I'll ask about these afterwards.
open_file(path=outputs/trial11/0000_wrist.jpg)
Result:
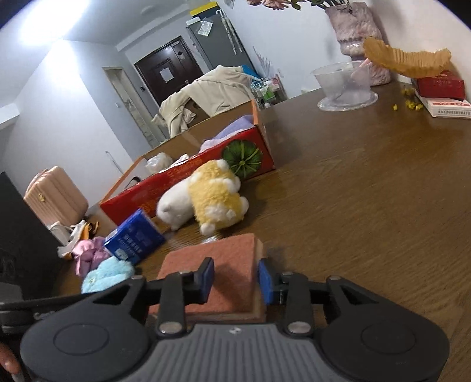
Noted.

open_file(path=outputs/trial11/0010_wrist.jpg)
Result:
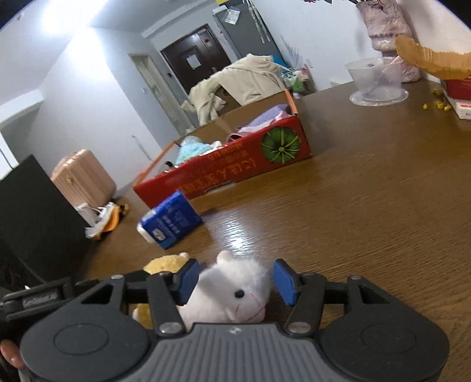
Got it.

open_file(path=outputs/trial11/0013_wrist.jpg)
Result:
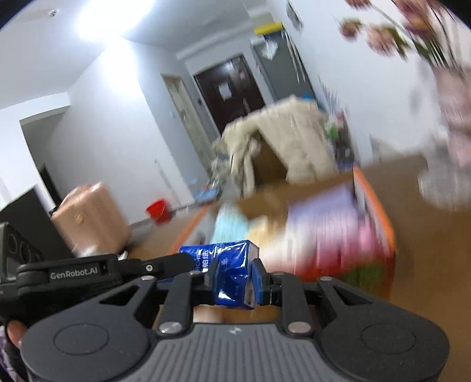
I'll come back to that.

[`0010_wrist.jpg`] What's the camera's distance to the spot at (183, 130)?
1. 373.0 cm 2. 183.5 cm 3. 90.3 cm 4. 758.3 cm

1

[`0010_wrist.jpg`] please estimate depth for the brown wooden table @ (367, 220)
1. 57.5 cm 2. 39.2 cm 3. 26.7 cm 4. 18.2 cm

4

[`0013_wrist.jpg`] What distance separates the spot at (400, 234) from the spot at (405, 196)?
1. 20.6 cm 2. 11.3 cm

2

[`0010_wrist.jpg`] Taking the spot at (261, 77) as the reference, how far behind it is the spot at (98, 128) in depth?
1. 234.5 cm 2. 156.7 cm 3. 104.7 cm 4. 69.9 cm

2

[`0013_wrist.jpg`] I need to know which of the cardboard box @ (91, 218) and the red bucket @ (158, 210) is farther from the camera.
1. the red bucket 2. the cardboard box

1

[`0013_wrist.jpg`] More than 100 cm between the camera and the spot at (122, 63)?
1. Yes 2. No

1

